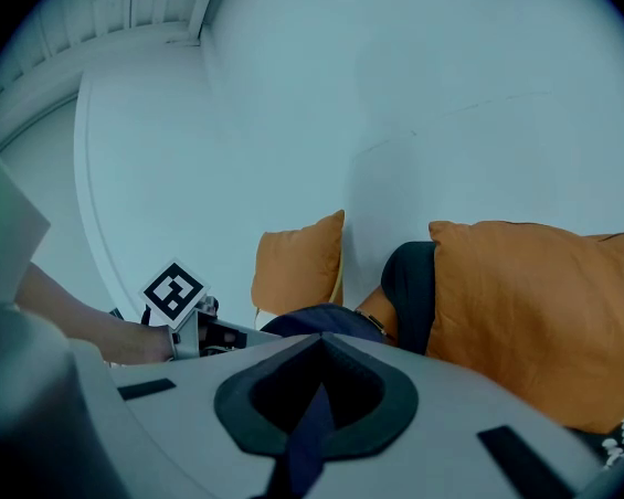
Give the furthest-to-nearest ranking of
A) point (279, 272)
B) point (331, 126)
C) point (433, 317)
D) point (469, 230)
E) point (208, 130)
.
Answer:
point (208, 130) > point (279, 272) > point (331, 126) > point (433, 317) > point (469, 230)

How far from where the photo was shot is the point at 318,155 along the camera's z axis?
0.548 meters

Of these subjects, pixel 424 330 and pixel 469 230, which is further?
pixel 424 330

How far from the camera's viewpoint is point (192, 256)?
911 mm

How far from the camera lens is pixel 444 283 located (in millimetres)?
235

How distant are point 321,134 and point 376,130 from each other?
0.196m

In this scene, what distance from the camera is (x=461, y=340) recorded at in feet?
0.637

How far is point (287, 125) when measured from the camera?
58.4 centimetres

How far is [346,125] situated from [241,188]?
858 mm

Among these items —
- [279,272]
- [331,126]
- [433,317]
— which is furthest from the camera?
[279,272]

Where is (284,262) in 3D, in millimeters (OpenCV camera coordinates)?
(-106, 49, 637)

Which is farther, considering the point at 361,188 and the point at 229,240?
the point at 229,240

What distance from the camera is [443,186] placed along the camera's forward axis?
0.315 m

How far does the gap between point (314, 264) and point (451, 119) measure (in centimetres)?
51.9

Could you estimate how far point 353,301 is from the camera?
713mm

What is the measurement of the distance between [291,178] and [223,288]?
0.810 m

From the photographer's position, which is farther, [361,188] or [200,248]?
[200,248]

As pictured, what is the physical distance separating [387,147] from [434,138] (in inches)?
4.93

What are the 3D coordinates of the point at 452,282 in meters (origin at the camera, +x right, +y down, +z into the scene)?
(0.228, 0.053, 0.219)

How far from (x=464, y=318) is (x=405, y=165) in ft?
1.213

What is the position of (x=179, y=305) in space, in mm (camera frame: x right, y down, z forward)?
(-145, 60, 152)

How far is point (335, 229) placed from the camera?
1.697ft

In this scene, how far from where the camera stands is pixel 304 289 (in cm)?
52.2
